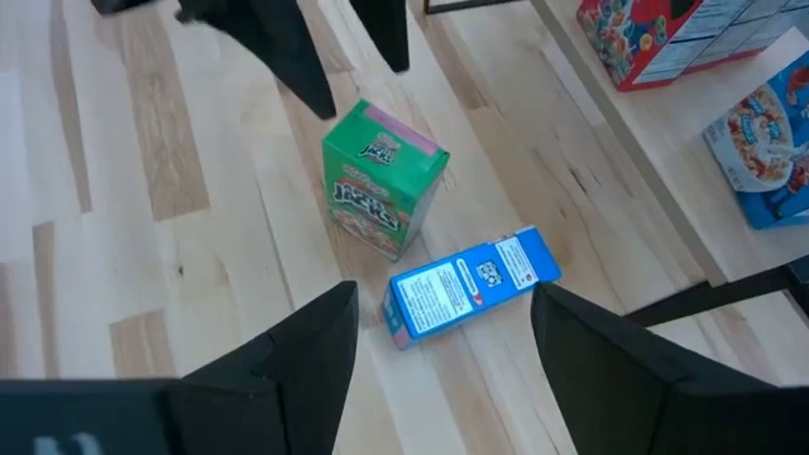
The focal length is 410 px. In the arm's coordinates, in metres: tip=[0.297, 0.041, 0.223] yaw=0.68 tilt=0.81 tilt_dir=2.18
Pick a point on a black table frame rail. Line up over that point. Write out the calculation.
Black table frame rail: at (703, 297)
Going straight down, the gripper lands at: (398, 384)
Gap right in the picture ≈ 0.176 m
Gap up in the picture ≈ 0.040 m
Picture right, in the arm's axes = (cos(yaw), sin(yaw)) = (cos(0.68), sin(0.68)) = (0.778, 0.629)
Picture up, in the arm's axes = (-sin(yaw), cos(yaw)) = (-0.629, 0.778)
Move = gap right × picture right + gap up × picture up = 0.176 × (0.778, 0.629) + 0.040 × (-0.629, 0.778) = (0.112, 0.142) m
Goal = tip + move = (0.297, 0.041) + (0.112, 0.142) = (0.409, 0.183) m
Length of the move = √(0.112² + 0.142²) = 0.181 m
Lined up before the move (within 0.02 m)? 0.181 ≥ 0.02, so no
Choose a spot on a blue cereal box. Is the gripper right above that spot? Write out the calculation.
Blue cereal box: at (462, 285)
Going straight down, the gripper lands at: (398, 384)
Gap right in the picture ≈ 0.039 m
Gap up in the picture ≈ 0.059 m
Picture right, in the arm's axes = (cos(yaw), sin(yaw)) = (cos(0.68), sin(0.68)) = (0.778, 0.629)
Picture up, in the arm's axes = (-sin(yaw), cos(yaw)) = (-0.629, 0.778)
Move = gap right × picture right + gap up × picture up = 0.039 × (0.778, 0.629) + 0.059 × (-0.629, 0.778) = (-0.007, 0.070) m
Goal = tip + move = (0.297, 0.041) + (-0.007, 0.070) = (0.290, 0.111) m
Length of the move = √((-0.007)² + 0.070²) = 0.070 m
Lined up (within 0.02 m)? 0.070 ≥ 0.02, so no
